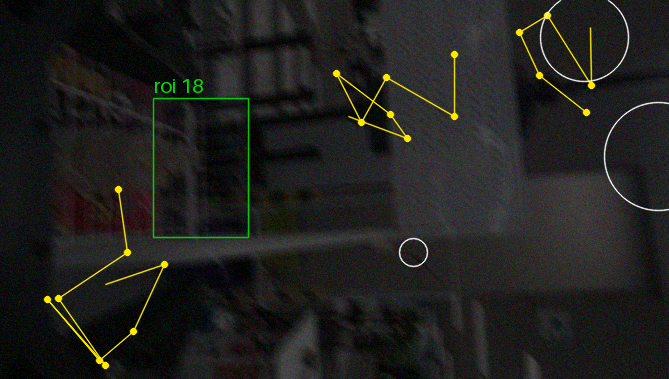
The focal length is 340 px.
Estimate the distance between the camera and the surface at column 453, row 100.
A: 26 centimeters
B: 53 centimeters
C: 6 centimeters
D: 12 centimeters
B
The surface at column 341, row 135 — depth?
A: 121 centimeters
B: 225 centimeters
B
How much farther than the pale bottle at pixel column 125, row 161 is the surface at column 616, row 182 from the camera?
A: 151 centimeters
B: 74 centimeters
A
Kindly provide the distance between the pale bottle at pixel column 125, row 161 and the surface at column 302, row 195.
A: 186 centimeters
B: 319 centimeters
A
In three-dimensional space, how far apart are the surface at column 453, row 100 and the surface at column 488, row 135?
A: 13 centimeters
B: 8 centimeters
B
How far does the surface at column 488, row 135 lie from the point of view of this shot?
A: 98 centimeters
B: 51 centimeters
B
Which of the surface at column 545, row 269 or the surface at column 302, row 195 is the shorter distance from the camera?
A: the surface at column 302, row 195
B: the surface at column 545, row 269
B
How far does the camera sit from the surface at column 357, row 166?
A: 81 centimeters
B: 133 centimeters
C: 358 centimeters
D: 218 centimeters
D
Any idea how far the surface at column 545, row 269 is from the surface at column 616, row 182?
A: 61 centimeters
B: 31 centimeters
A
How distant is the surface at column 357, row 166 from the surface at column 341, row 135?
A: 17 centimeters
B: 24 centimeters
B
